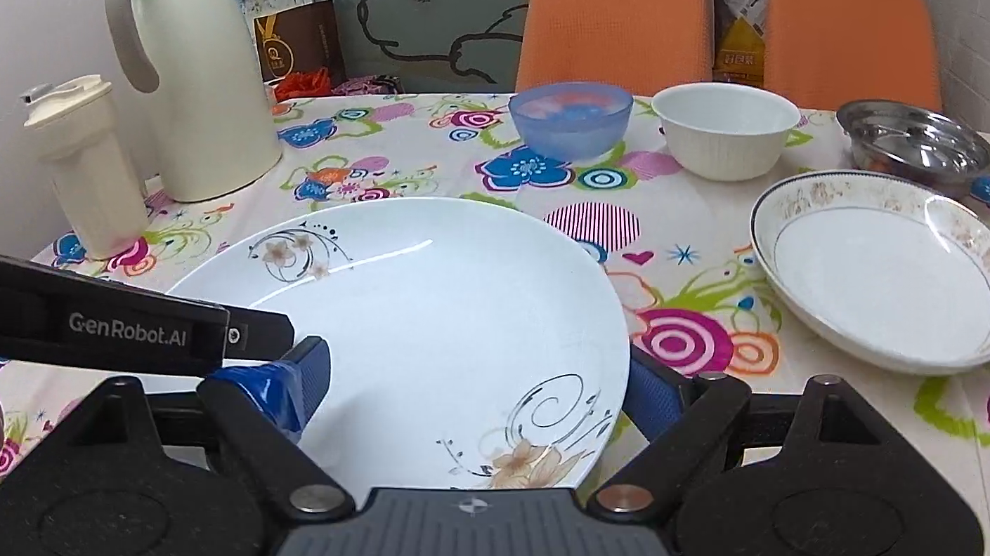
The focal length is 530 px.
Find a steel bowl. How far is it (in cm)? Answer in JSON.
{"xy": [915, 144], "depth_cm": 30.9}
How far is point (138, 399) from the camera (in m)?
0.07
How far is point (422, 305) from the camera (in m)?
0.18
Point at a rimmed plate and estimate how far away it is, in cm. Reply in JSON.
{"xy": [883, 264], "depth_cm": 24.3}
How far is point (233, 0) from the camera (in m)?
0.42
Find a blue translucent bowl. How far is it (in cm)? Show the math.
Location: (598, 125)
Edges: (515, 125), (629, 117)
Apparent span = √((629 − 515)² + (125 − 117)²) = 114 px
True span ≈ 8.6 cm
Depth = focal length × true span ÷ apparent span = 530 × 8.6 ÷ 114 = 40.0 cm
